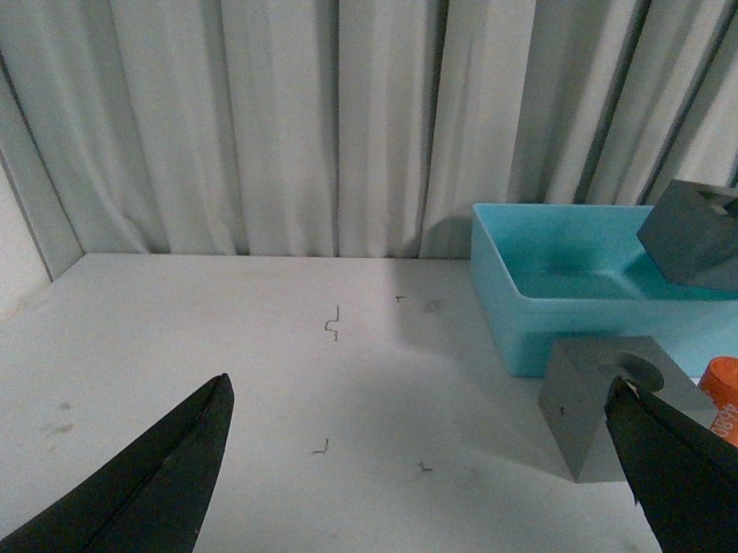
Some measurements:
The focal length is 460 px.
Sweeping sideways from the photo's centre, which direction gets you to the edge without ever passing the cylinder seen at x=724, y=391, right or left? left
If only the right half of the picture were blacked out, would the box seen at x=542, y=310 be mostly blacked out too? yes
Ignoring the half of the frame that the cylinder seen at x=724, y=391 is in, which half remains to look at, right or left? left
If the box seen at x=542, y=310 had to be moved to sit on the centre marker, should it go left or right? left
